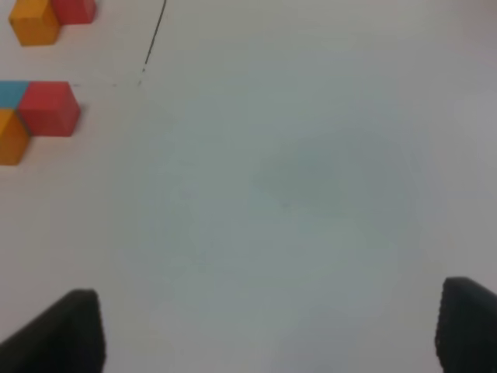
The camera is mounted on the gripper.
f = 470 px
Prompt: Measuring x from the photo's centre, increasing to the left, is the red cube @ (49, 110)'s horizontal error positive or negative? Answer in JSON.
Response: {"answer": "positive"}

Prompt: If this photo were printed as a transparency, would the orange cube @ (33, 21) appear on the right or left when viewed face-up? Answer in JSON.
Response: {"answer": "left"}

